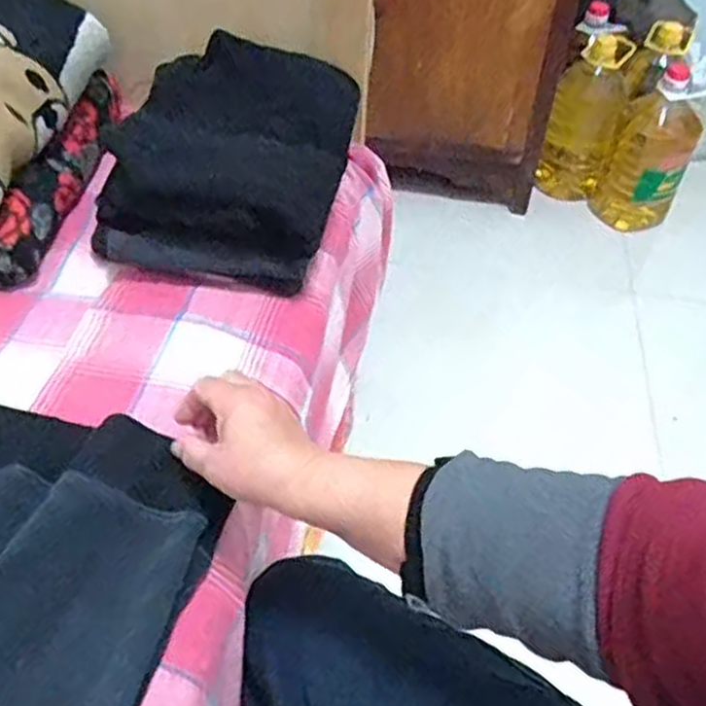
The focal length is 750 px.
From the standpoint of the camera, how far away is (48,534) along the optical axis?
1.586 feet

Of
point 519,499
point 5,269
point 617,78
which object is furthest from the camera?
point 617,78

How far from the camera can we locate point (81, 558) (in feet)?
1.559

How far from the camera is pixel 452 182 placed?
1.721 meters

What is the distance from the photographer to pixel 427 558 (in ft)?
1.326

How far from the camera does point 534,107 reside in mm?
1514

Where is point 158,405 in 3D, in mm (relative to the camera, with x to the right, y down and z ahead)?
(-158, 42, 604)

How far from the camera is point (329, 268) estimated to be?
76.6 centimetres

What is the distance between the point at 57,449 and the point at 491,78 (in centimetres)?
122.8

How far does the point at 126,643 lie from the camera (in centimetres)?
45.6

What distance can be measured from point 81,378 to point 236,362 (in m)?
0.131

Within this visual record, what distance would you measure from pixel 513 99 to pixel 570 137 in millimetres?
235

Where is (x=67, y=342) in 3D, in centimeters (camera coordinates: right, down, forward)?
(-25.2, -0.9, 65.4)

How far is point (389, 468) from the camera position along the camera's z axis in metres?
0.445

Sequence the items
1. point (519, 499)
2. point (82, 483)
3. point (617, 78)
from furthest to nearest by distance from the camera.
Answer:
point (617, 78) > point (82, 483) > point (519, 499)

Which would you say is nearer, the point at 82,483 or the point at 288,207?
the point at 82,483

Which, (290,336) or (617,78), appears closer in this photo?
(290,336)

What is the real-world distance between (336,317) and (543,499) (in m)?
0.446

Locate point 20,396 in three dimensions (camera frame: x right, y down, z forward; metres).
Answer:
(-0.271, 0.035, 0.604)

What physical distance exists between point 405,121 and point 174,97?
1.027 m

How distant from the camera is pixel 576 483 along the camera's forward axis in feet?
1.294

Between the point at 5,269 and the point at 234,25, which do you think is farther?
the point at 234,25

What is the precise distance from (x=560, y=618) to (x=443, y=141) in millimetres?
1411
